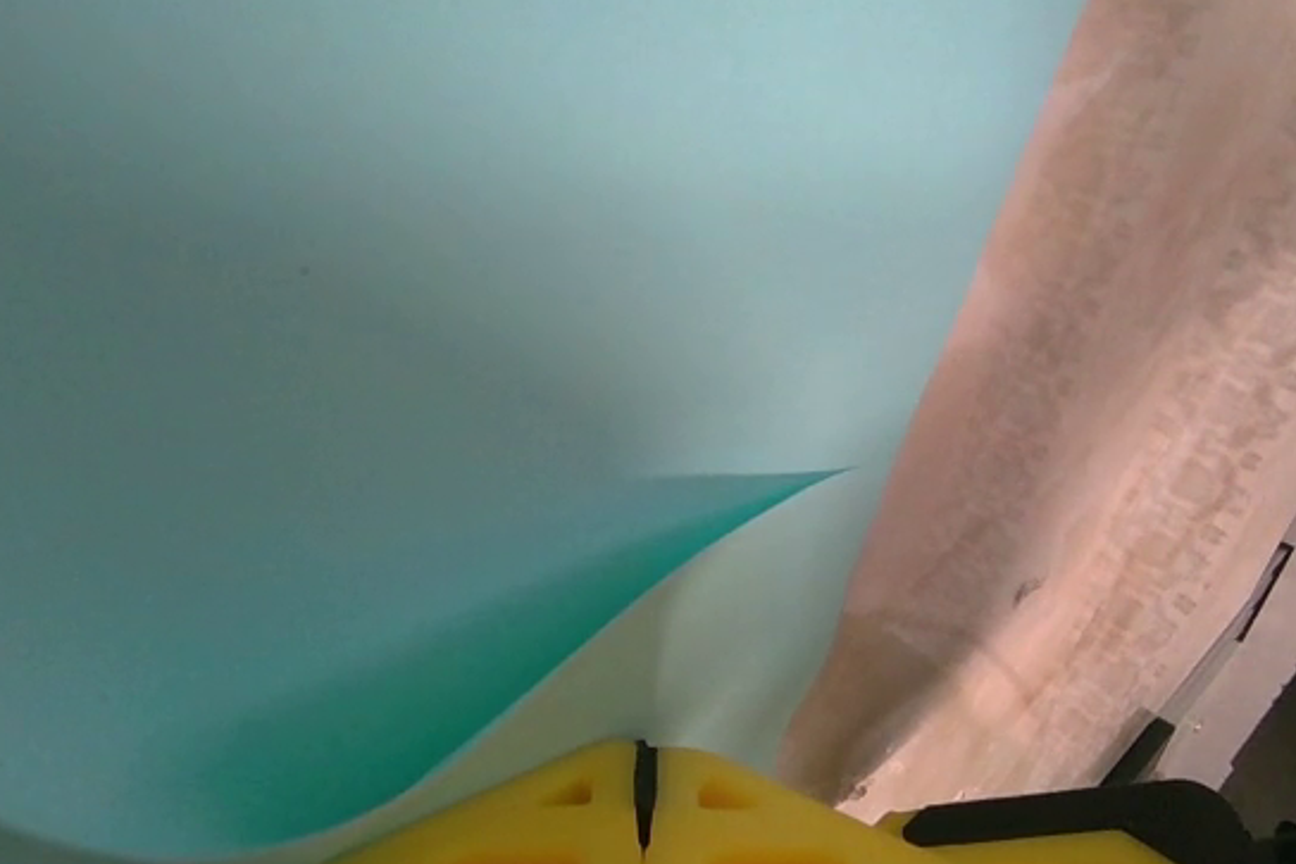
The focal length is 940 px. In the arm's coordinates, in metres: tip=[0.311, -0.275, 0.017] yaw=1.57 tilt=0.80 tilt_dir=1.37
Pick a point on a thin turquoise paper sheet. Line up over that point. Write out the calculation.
Thin turquoise paper sheet: at (375, 243)
Spot straight below the gripper: (625, 780)
Error right in the image ≈ -0.019 m
Error up in the image ≈ 0.063 m
Image right, in the arm's axes = (cos(yaw), sin(yaw)) = (cos(1.57), sin(1.57)) = (0.001, 1.000)
Image up, in the arm's axes = (-sin(yaw), cos(yaw)) = (-1.000, 0.001)
Move = error right × image right + error up × image up = -0.019 × (0.001, 1.000) + 0.063 × (-1.000, 0.001) = (-0.063, -0.019) m
Goal = tip + move = (0.311, -0.275) + (-0.063, -0.019) = (0.248, -0.294) m
Length of the move = √((-0.063)² + (-0.019)²) = 0.066 m
Lined up to begin with (within 0.02 m)? 0.066 ≥ 0.02, so no
